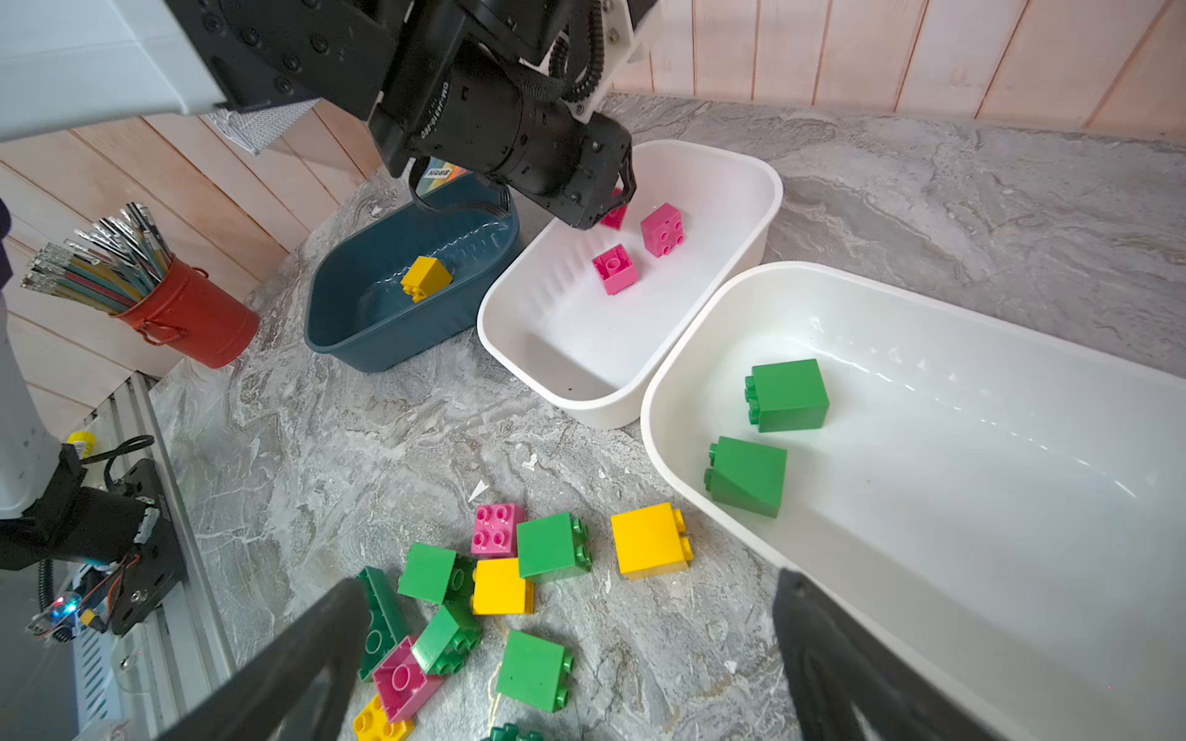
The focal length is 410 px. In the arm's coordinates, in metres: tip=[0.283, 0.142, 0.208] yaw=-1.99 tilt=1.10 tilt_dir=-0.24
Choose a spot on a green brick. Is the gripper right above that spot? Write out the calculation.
Green brick: at (537, 662)
Spot straight below the gripper: (667, 638)
Offset right in the image ≈ -0.077 m
Offset up in the image ≈ -0.010 m
Image right, in the arm's axes = (cos(yaw), sin(yaw)) = (cos(-1.99), sin(-1.99)) = (-0.407, -0.913)
Image up, in the arm's axes = (-sin(yaw), cos(yaw)) = (0.913, -0.407)
Move = offset right × image right + offset up × image up = -0.077 × (-0.407, -0.913) + (-0.010) × (0.913, -0.407) = (0.022, 0.074) m
New position = tip + move = (0.283, 0.142) + (0.022, 0.074) = (0.305, 0.216) m
Length of the move = √(0.022² + 0.074²) = 0.077 m
Lined up (within 0.02 m)? 0.077 ≥ 0.02, so no
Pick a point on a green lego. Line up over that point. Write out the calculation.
Green lego: at (784, 387)
Spot straight below the gripper: (667, 638)
Offset right in the image ≈ 0.097 m
Offset up in the image ≈ 0.123 m
Image right, in the arm's axes = (cos(yaw), sin(yaw)) = (cos(-1.99), sin(-1.99)) = (-0.407, -0.913)
Image up, in the arm's axes = (-sin(yaw), cos(yaw)) = (0.913, -0.407)
Move = offset right × image right + offset up × image up = 0.097 × (-0.407, -0.913) + 0.123 × (0.913, -0.407) = (0.073, -0.139) m
New position = tip + move = (0.283, 0.142) + (0.073, -0.139) = (0.356, 0.003) m
Length of the move = √(0.073² + (-0.139)²) = 0.157 m
Lined up to begin with (within 0.02 m)? 0.157 ≥ 0.02, so no
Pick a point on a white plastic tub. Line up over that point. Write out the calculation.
White plastic tub: at (982, 513)
Spot straight below the gripper: (667, 638)
Offset right in the image ≈ 0.178 m
Offset up in the image ≈ 0.050 m
Image right, in the arm's axes = (cos(yaw), sin(yaw)) = (cos(-1.99), sin(-1.99)) = (-0.407, -0.913)
Image up, in the arm's axes = (-sin(yaw), cos(yaw)) = (0.913, -0.407)
Move = offset right × image right + offset up × image up = 0.178 × (-0.407, -0.913) + 0.050 × (0.913, -0.407) = (-0.027, -0.183) m
New position = tip + move = (0.283, 0.142) + (-0.027, -0.183) = (0.256, -0.041) m
Length of the move = √((-0.027)² + (-0.183)²) = 0.185 m
Lined up to begin with (within 0.02 m)? 0.185 ≥ 0.02, so no
